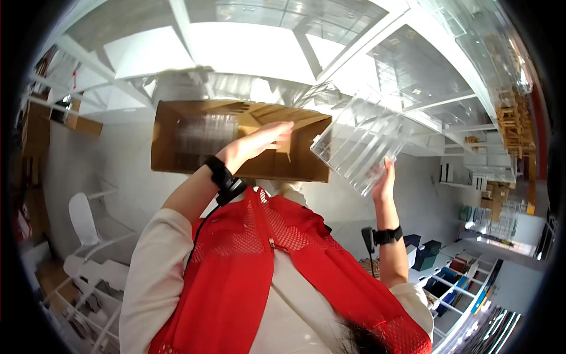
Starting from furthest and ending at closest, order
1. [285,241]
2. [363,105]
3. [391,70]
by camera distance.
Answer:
[363,105]
[391,70]
[285,241]

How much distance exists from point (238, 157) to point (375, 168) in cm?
38.2

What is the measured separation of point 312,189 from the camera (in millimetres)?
1287

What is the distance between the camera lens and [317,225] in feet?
1.410

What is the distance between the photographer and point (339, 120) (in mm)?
1317

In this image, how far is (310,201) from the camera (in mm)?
1361

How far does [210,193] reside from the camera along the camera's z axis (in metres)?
0.314

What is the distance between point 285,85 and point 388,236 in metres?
0.823

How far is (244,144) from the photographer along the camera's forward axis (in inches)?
13.22

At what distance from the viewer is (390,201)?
380 mm

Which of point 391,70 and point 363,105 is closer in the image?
point 391,70

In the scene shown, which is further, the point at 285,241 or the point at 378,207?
the point at 378,207

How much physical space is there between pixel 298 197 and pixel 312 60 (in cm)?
57.5

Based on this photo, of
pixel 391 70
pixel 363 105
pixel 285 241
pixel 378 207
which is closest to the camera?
pixel 285 241

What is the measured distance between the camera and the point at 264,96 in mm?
871

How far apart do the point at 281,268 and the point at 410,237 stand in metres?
2.014

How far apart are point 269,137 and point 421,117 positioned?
91.0 centimetres

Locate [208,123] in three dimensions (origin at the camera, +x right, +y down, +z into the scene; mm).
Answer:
(-442, -309, 956)

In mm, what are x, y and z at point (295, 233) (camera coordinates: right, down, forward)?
(23, 117, 359)

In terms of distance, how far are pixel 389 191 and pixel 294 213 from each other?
0.243 metres

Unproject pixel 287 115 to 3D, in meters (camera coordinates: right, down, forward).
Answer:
(0.014, -0.314, 0.902)

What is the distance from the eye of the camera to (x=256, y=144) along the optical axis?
1.141 ft
